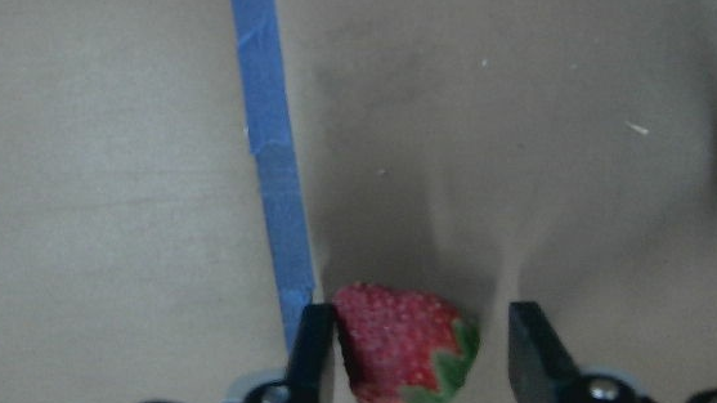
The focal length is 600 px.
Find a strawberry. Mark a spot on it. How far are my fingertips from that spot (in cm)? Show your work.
Where the fingertips would meet: at (420, 338), depth ≈ 16.0 cm
Strawberry: at (408, 345), depth ≈ 13.7 cm
Ahead = object depth - fingertip depth = 13.7 - 16.0 = -2.3 cm
Right of the fingertips ≈ -0.5 cm
Down from the fingertips ≈ -0.7 cm
Distance = √(ahead² + right² + down²) = √((-2.3)² + (-0.5)² + (-0.7)²) = 2.5 cm
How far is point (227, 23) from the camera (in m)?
0.138
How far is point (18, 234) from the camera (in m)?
0.152
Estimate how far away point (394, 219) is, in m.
0.152
